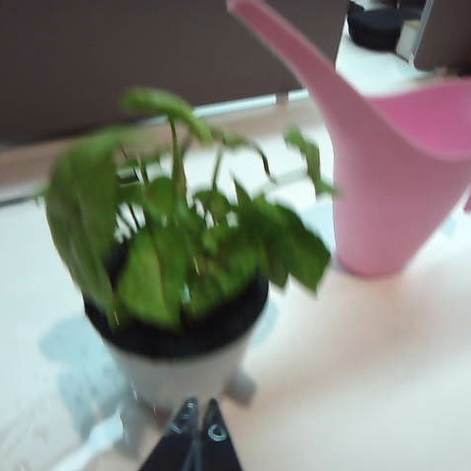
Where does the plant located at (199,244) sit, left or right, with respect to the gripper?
left
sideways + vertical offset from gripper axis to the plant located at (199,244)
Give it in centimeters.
2 to the left / 5 down
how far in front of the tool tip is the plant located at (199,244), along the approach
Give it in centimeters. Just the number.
15
